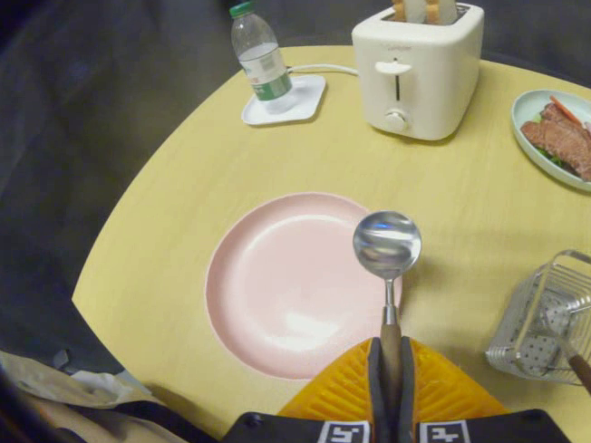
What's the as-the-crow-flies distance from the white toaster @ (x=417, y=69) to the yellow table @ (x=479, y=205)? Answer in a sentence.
The direct distance between the white toaster @ (x=417, y=69) and the yellow table @ (x=479, y=205) works out to 18.5 cm.
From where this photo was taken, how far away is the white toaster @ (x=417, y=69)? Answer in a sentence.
The depth of the white toaster @ (x=417, y=69) is 24.9 cm.
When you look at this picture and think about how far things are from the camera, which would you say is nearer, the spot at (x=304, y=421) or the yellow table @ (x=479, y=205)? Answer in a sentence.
Looking at the spot at (x=304, y=421) and the yellow table @ (x=479, y=205), the camera sits closer to the spot at (x=304, y=421).
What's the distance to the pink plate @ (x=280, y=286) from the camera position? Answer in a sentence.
In this image, the depth of the pink plate @ (x=280, y=286) is roughly 31.4 cm.
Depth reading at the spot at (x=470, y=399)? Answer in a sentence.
The camera is separated from the spot at (x=470, y=399) by 6.9 cm.
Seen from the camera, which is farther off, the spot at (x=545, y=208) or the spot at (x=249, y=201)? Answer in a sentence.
Depth comparison of the spot at (x=545, y=208) and the spot at (x=249, y=201): the farther is the spot at (x=249, y=201).
